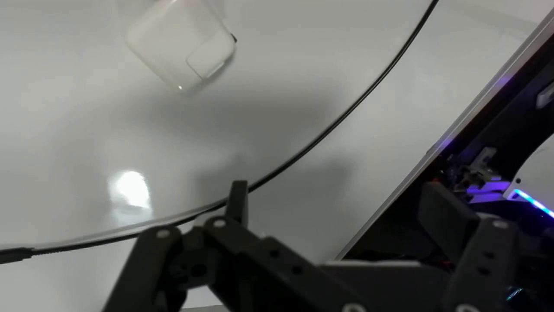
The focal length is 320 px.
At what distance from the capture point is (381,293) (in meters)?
0.085

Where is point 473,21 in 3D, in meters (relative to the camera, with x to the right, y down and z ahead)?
(0.184, -0.128, 0.300)

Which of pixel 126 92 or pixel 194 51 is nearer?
pixel 194 51

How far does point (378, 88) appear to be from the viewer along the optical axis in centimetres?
29.7

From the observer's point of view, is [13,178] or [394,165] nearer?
[13,178]

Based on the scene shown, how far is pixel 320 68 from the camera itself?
0.830 ft

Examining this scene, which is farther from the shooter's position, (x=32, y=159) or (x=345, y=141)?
(x=345, y=141)

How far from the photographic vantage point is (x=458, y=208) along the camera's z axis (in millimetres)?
129

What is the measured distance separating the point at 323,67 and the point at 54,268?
0.269 m

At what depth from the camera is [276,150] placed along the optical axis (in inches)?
11.28

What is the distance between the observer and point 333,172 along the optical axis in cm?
34.5

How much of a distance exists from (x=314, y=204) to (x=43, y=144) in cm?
26.1

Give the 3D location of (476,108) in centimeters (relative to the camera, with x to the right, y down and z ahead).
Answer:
(24.5, -6.0, 39.2)

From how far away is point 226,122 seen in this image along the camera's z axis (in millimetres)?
244

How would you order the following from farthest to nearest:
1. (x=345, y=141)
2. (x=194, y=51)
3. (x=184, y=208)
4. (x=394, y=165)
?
(x=394, y=165), (x=345, y=141), (x=184, y=208), (x=194, y=51)

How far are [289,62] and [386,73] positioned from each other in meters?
0.105

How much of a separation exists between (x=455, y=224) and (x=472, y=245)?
0.037 meters

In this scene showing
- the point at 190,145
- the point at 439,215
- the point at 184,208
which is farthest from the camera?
the point at 184,208

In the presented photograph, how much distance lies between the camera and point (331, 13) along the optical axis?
228 millimetres

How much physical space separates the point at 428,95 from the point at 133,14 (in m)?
0.290

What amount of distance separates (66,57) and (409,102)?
29.6 cm

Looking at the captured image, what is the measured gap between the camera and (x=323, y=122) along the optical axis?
29.2 centimetres

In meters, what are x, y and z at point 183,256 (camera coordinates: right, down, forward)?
(-0.032, 0.034, 0.109)
